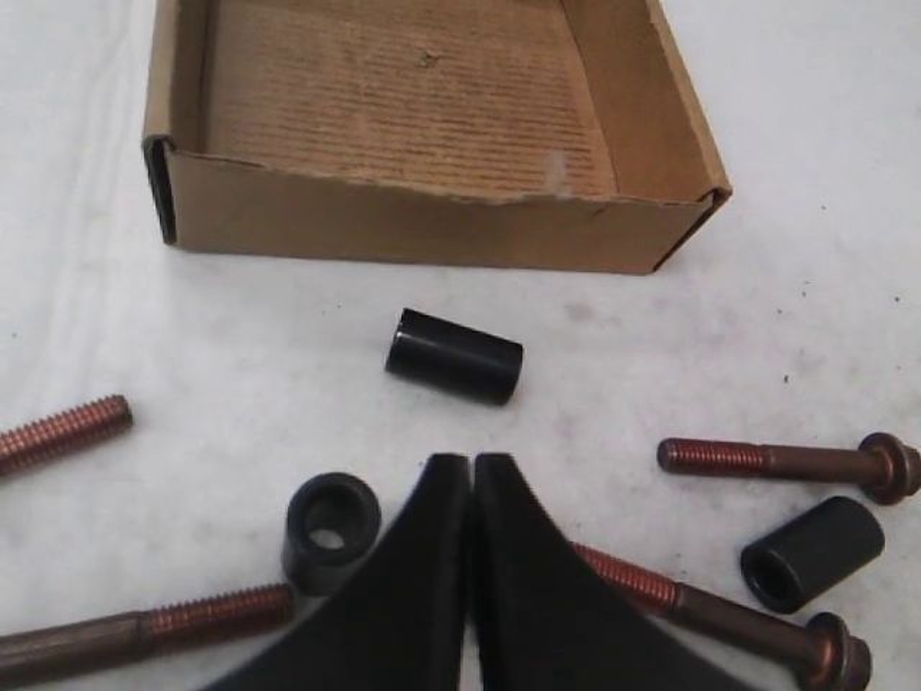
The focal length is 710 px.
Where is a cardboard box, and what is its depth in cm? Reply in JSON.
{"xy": [433, 238], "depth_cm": 19.7}
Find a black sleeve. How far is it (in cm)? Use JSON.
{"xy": [454, 357], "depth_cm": 18.0}
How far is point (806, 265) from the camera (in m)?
0.251
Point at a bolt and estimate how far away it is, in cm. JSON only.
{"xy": [721, 612], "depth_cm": 16.6}
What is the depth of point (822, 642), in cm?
16.5
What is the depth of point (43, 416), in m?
0.161
